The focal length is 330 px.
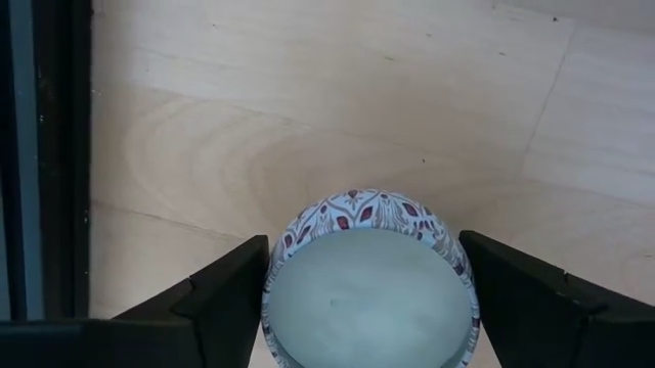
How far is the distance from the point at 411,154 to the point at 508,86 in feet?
0.114

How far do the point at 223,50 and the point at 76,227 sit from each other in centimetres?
9.1

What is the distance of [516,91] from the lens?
99mm

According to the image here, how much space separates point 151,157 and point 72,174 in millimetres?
30

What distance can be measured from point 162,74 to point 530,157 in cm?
12.5

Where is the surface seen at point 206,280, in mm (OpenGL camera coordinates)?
(-27, -21, -73)

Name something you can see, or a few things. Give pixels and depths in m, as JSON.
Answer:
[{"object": "patterned candle tin", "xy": [370, 281], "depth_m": 0.091}]

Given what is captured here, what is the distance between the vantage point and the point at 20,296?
12.4cm

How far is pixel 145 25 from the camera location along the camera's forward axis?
107 mm

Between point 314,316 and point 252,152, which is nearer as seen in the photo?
point 314,316

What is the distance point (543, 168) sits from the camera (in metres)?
0.105

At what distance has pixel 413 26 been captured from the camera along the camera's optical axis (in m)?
0.097

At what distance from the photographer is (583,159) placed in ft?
0.336

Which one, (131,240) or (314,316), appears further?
(131,240)

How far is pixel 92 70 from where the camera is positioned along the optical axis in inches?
4.54

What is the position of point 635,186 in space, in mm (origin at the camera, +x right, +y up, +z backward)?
(96, 0, -103)

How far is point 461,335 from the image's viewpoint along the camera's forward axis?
3.62 inches
